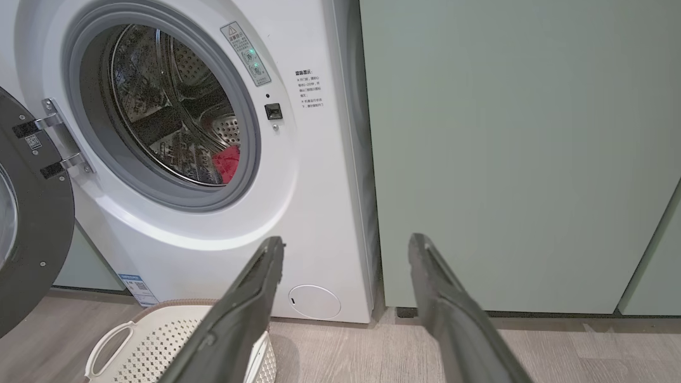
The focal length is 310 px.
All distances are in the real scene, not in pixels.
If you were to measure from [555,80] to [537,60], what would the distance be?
0.034m

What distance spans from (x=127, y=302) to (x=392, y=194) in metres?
0.841

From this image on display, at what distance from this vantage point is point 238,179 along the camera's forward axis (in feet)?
1.677

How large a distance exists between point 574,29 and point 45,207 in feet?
2.566

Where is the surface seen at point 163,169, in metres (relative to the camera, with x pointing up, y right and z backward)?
(0.043, -0.354, -0.618)

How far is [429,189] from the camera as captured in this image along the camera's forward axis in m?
0.449

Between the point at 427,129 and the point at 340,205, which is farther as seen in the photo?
the point at 340,205

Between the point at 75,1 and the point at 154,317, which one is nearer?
the point at 75,1

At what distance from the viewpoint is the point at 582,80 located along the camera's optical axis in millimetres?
343

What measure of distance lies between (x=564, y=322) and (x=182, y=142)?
0.962 m

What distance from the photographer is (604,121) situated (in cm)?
36.2

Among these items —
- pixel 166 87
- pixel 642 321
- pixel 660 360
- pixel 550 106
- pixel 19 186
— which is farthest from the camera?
pixel 166 87

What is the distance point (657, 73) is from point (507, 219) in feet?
0.795

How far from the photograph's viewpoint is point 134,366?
0.565 metres

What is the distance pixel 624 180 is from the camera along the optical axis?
396 millimetres

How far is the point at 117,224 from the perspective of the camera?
60.6 centimetres

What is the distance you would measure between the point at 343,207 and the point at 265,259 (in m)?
0.396

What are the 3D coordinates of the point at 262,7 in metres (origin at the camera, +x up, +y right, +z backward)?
(0.209, -0.088, -0.350)

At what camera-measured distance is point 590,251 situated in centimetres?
46.3

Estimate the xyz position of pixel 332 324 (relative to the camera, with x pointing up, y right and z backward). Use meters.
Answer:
(-0.295, -0.017, -0.681)

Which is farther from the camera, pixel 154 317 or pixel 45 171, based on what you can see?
pixel 154 317

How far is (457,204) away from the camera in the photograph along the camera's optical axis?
45.4cm

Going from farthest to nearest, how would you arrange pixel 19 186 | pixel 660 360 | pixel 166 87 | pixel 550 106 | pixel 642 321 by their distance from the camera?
pixel 166 87 > pixel 642 321 > pixel 660 360 > pixel 19 186 > pixel 550 106
